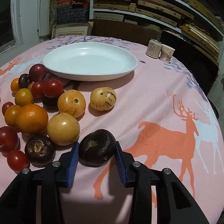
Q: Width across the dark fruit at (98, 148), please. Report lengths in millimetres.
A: 45 mm
